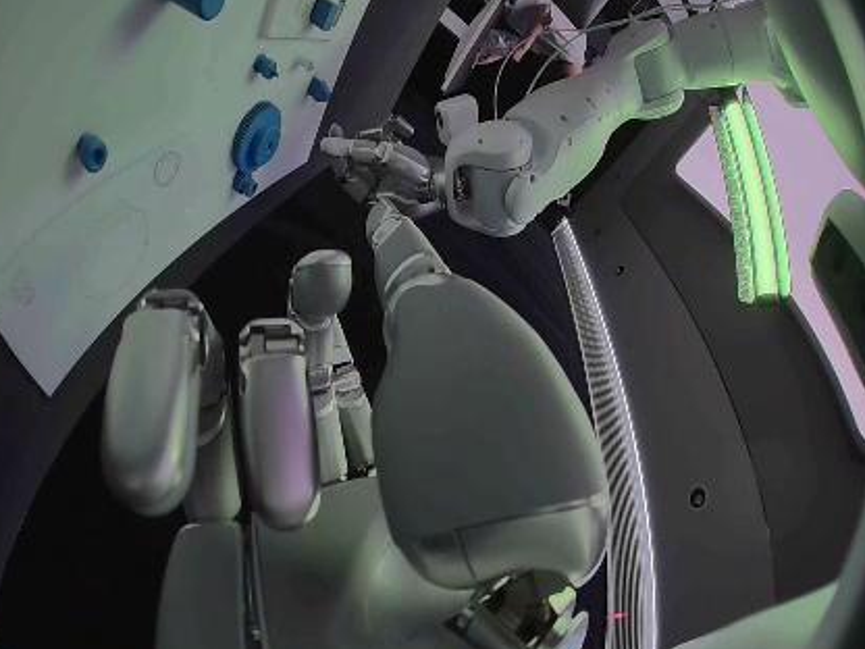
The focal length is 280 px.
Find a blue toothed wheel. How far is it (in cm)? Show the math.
Pixel: (256, 140)
Endpoints: (233, 187), (274, 105)
Size in the image = √((274 − 233)² + (187 − 105)²) = 92 px
Physical size ≈ 7.7 cm
Distance = focal length × physical size / size in the image = 280 × 7.7 / 92 = 23.4 cm
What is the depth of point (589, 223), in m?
2.133
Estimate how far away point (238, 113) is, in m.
0.194
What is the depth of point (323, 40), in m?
0.231
